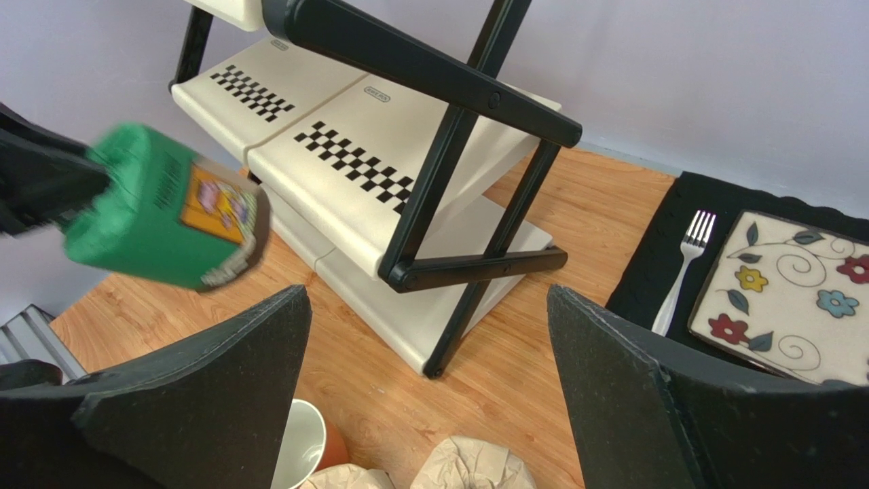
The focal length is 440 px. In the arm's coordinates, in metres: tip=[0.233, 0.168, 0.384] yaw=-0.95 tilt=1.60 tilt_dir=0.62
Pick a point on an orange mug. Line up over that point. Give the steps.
Orange mug: pixel (315, 440)
Going straight down, the gripper lands at: (482, 477)
Offset right in the picture ≈ -0.162 m
Offset up in the picture ≈ 0.048 m
Picture right, in the arm's axes = (cos(yaw), sin(yaw)) = (cos(-0.95), sin(-0.95)) = (0.582, -0.813)
Picture up, in the arm's axes = (-sin(yaw), cos(yaw)) = (0.813, 0.582)
Move = offset right * picture right + offset up * picture up = -0.162 * (0.582, -0.813) + 0.048 * (0.813, 0.582) = (-0.055, 0.160) m
New position = tip + move = (0.233, 0.168) + (-0.055, 0.160) = (0.178, 0.328) m
Length of the move = sqrt((-0.055)^2 + 0.160^2) = 0.169 m
Lined up already (within 0.02 m)? 0.169 >= 0.02, so no
